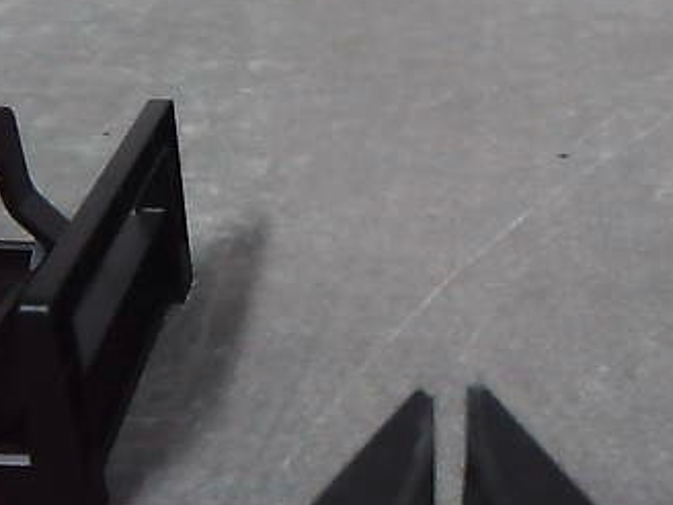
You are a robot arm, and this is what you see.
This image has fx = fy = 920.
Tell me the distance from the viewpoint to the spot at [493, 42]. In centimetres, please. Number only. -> 57.9
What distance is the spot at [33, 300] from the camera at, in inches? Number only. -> 9.0
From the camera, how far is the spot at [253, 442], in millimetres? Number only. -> 299
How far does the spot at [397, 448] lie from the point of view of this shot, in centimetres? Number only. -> 10.3
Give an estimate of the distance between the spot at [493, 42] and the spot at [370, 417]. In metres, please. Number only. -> 0.344
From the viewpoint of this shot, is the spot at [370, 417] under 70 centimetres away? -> Yes.
